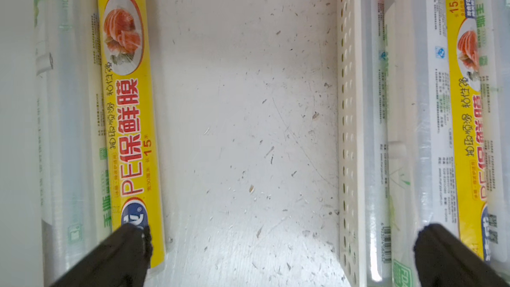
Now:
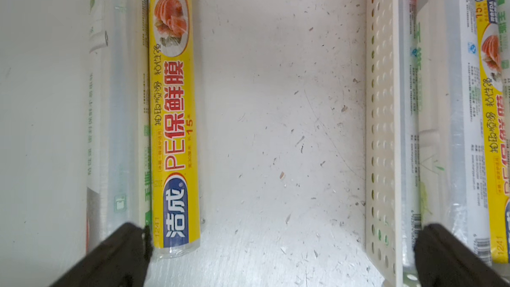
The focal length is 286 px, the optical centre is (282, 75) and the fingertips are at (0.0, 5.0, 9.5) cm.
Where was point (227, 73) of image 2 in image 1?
[189, 86]
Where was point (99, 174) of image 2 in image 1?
[52, 205]
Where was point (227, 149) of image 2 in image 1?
[193, 165]
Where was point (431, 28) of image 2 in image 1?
[397, 32]
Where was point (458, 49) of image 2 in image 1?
[425, 54]
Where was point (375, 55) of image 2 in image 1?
[344, 60]
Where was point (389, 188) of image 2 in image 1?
[356, 204]
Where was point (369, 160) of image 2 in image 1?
[341, 168]
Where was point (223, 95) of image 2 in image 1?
[186, 108]
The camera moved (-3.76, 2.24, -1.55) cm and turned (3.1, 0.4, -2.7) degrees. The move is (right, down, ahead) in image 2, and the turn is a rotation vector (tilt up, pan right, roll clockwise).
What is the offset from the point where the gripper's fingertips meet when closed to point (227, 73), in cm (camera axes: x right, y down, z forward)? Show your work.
In image 1: (189, 86)
Lens distortion: small
Without the rotation = (189, 86) rotated by (-3.1, -0.4, 2.7) degrees = (186, 97)
Parallax in x = 186 − 227 = -41 px
Pixels from centre = 186 − 282 = -96 px
Depth = (focal length × move right − pixels from centre × move ahead) / parallax = (286 × (-3.76) − (-96) × (-1.55)) / (-41) = (-1075.36 − 148.8) / (-41) = -1224.16 / (-41) = 29.9 cm
Right of the camera = (x − centre x) × depth / focal length = (227 − 282) × 29.9 / 286 = -5.8 cm
Down from the camera = (y − centre y) × depth / focal length = (73 − 75) × 29.9 / 286 = -0.2 cm
Offset = (right, down, depth) − fingertips = (-5.8, -0.2, 29.9) − (0.0, 5.0, 9.5) = (-5.8, -5.2, 20.4) cm
Between the fingers? no
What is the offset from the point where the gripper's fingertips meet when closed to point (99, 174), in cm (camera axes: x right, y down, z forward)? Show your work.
In image 1: (52, 205)
Lens distortion: small
Without the rotation = (52, 205) rotated by (-3.1, -0.4, 2.7) degrees = (36, 213)
Parallax in x = 36 − 99 = -63 px
Pixels from centre = 36 − 282 = -246 px
Depth = (focal length × move right − pixels from centre × move ahead) / parallax = (286 × (-3.76) − (-246) × (-1.55)) / (-63) = (-1075.36 − 381.3) / (-63) = -1456.66 / (-63) = 23.1 cm
Right of the camera ≈ -14.8 cm
Down from the camera ≈ 7.5 cm
Offset = (right, down, depth) − fingertips = (-14.8, 7.5, 23.1) − (0.0, 5.0, 9.5) = (-14.8, 2.5, 13.6) cm
Between the fingers? no
